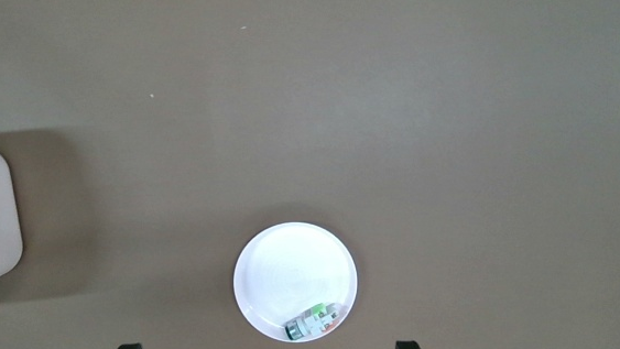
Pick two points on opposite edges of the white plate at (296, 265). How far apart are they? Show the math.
Actual size ≈ 18.4 cm
Edges: (234, 282), (356, 282)
Size in the image = 356 - 234 = 122 px
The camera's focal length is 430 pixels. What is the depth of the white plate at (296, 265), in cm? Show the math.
Depth = focal length × actual size / size in the image = 430 × 18.4 / 122 = 64.9 cm
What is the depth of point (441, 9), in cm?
61.6
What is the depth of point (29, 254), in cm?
64.9
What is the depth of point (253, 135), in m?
0.633
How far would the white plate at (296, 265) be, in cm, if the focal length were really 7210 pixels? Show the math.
Depth = focal length × actual size / size in the image = 7210 × 18.4 / 122 = 1087.4 cm
